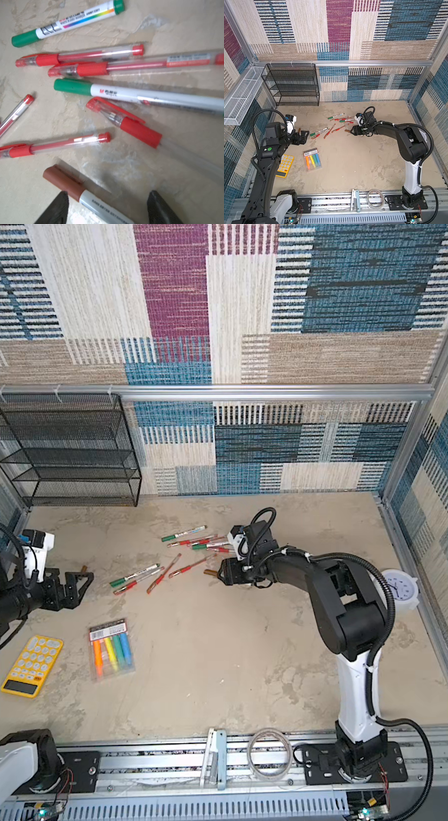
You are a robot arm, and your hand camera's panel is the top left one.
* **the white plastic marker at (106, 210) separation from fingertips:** 15 millimeters.
